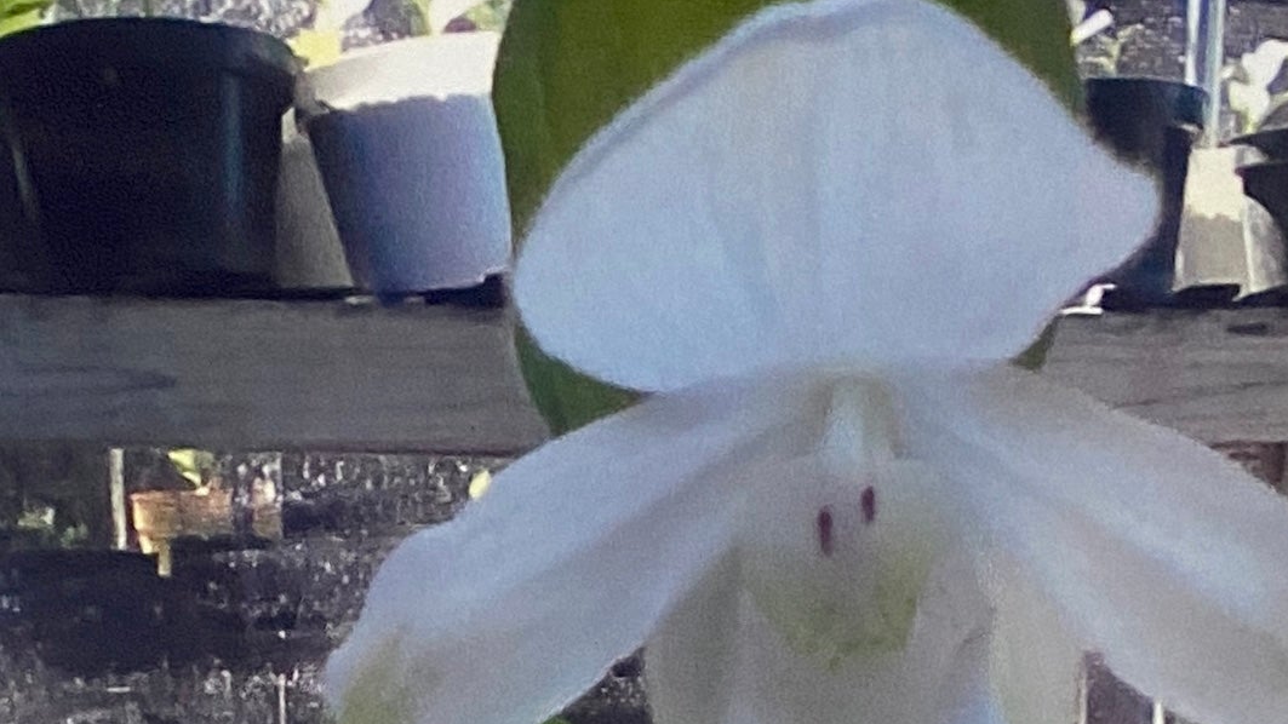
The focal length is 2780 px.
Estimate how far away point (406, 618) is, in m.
0.651
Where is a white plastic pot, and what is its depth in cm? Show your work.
Position in the image: (411, 162)
Edges: (391, 40), (434, 288)
Span in the image = sqrt((434 - 391)^2 + (288 - 40)^2) = 252 px
True span: about 14.6 cm
Distance from the camera = focal length * true span / span in the image = 2780 * 14.6 / 252 = 161.1 cm
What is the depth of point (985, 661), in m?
0.692
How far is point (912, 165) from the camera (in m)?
0.616
